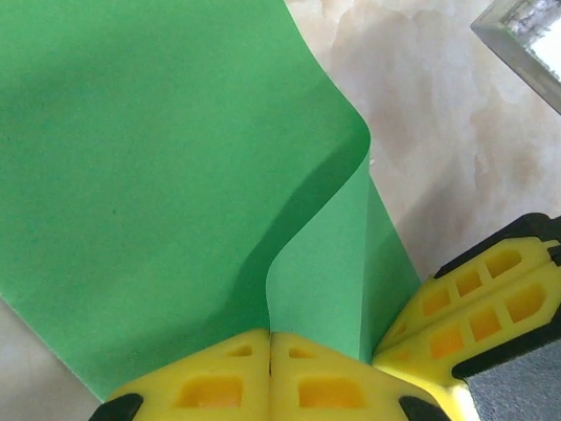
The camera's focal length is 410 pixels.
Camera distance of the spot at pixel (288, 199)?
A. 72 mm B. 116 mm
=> B
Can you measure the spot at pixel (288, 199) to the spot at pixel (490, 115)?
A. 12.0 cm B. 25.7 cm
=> A
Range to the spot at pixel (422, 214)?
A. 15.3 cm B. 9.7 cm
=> A
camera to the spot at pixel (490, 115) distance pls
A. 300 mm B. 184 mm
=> B
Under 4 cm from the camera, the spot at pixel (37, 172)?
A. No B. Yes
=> A
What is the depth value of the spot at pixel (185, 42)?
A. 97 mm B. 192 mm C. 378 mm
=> A
